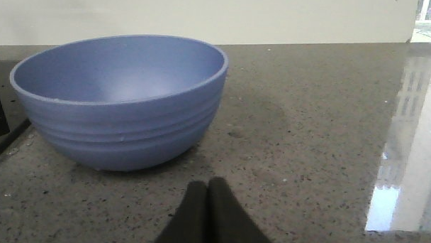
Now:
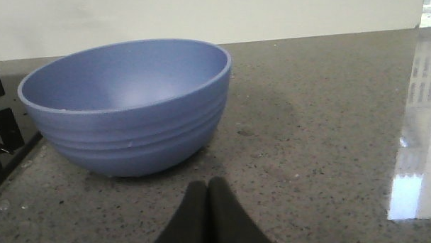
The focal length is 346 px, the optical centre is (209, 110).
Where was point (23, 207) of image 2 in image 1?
[5, 194]
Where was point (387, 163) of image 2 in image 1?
[373, 173]
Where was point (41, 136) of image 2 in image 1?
[29, 124]
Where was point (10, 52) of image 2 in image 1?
[1, 36]
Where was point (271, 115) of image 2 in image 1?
[262, 119]
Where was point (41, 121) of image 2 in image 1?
[31, 109]
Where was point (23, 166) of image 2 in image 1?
[7, 153]
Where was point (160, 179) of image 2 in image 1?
[148, 175]
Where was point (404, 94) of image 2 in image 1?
[393, 107]
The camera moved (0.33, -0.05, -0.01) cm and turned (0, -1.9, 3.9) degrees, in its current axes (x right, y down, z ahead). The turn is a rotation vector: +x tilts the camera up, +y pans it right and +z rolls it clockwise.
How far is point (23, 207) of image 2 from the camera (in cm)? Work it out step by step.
In image 1: (5, 194)
Lens distortion: small
Without the rotation = (5, 194) rotated by (0, 1.9, -3.9) degrees = (26, 206)
Disparity in x = 26 − 23 = 3 px, too small to triangulate
Depth ≈ 23.6 cm
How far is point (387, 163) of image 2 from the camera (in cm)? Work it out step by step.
In image 1: (373, 173)
Lens distortion: small
Without the rotation = (373, 173) rotated by (0, 1.9, -3.9) degrees = (391, 162)
Disparity in x = 391 − 387 = 4 px, too small to triangulate
Depth ≈ 24.3 cm
